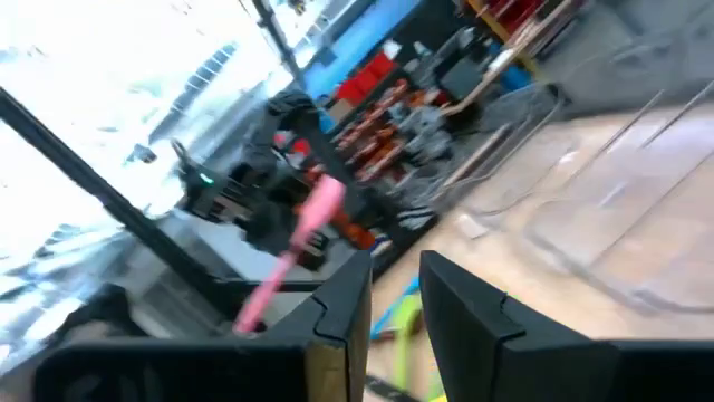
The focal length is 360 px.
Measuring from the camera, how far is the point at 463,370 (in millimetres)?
72

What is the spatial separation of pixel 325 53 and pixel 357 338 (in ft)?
13.283

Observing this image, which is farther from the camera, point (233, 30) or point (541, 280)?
point (233, 30)

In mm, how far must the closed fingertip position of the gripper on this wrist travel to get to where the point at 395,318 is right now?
456

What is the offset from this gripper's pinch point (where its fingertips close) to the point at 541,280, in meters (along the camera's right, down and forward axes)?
(0.184, 0.065, 0.273)

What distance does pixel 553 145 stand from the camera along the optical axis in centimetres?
60.2

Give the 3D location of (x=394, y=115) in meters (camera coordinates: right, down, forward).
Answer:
(0.227, -0.554, 2.293)

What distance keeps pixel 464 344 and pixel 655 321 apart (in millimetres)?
277

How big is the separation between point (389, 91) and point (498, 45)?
111.8 cm

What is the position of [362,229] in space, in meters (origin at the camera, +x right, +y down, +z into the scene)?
(0.007, 0.057, 0.768)

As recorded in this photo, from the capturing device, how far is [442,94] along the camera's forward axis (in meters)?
2.367

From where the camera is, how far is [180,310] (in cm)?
472.7

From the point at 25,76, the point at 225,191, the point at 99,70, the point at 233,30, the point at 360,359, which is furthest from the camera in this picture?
the point at 233,30

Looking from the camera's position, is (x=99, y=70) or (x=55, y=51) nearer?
(x=55, y=51)

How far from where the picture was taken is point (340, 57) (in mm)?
3800

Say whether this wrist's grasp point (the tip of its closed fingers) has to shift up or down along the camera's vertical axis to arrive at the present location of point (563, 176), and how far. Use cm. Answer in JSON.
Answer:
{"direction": "up", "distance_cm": 5.5}

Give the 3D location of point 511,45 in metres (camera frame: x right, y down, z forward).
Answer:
(1.008, -1.039, 2.362)

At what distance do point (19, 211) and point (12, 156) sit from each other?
2.060ft

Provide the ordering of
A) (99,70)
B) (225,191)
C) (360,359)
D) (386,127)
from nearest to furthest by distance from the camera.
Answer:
(360,359) < (225,191) < (386,127) < (99,70)

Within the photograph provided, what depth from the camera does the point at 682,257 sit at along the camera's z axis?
0.281 meters

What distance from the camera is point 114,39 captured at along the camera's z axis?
3009mm

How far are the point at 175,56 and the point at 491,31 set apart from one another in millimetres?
2921

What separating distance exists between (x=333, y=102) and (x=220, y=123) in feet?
6.464

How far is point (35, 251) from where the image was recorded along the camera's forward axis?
3.785m

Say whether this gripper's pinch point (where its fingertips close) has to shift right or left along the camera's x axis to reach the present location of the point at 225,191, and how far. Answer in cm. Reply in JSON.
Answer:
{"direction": "left", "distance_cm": 17.4}

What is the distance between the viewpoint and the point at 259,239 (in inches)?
17.48

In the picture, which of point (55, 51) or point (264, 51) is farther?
point (264, 51)
